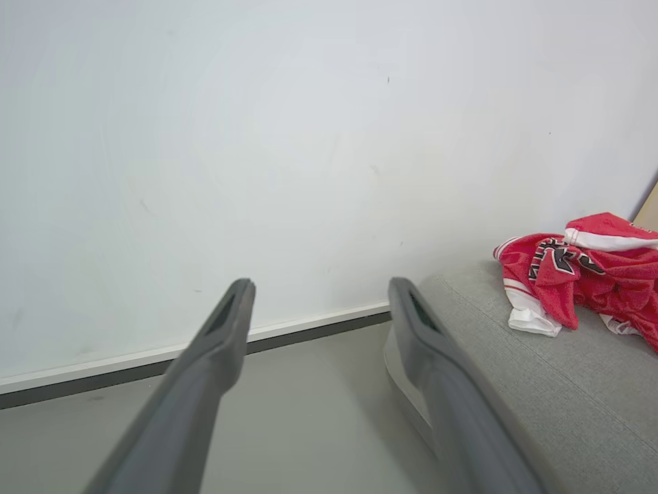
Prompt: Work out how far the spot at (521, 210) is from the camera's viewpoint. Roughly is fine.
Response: Approximately 1.02 meters.

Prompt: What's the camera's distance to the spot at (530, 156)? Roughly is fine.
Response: Approximately 0.91 meters.

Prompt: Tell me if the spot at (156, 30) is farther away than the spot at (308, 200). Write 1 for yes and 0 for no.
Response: 0

